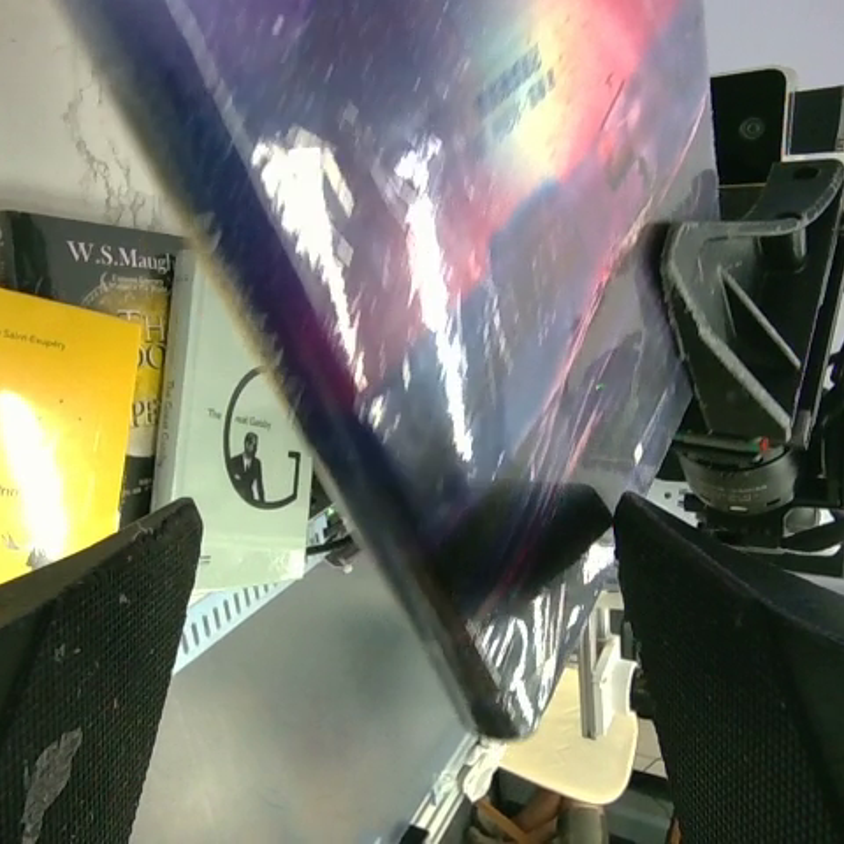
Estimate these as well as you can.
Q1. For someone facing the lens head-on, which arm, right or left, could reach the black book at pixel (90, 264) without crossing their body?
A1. right

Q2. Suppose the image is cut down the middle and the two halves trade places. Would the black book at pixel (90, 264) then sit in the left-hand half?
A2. no

